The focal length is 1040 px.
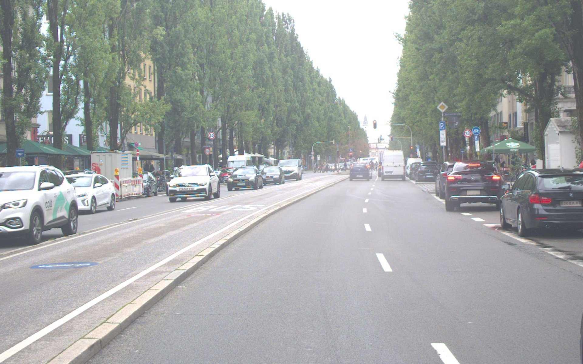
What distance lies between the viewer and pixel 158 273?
13.7 metres

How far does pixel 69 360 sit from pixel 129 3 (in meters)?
60.4

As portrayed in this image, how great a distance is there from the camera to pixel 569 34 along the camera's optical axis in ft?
128

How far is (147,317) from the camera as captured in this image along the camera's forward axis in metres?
10.1

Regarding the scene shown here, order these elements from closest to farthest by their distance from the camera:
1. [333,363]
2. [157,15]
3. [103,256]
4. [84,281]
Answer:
[333,363], [84,281], [103,256], [157,15]

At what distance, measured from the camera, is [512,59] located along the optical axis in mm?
41743

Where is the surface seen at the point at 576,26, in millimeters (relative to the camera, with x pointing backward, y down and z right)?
(-38195, -5545, 10541)

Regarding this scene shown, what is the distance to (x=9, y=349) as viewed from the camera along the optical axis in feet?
27.0

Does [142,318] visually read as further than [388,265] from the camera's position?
No

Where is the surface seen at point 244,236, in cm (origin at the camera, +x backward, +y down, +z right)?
(-2108, 118, -91)

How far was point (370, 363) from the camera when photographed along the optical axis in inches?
315

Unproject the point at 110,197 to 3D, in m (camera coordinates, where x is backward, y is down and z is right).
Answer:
(-38.15, 0.70, -6.57)

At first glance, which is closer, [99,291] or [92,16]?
[99,291]

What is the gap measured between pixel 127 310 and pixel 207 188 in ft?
119

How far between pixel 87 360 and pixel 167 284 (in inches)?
189

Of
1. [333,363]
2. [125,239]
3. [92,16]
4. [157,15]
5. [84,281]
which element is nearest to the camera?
[333,363]

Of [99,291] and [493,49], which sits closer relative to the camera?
[99,291]

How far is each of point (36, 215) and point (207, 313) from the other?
11.8 metres

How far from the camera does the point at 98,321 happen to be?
9.45 m

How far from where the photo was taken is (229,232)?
21.4 metres

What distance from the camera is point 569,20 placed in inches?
1547

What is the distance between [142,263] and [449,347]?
7343 mm

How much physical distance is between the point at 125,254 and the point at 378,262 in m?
4.12
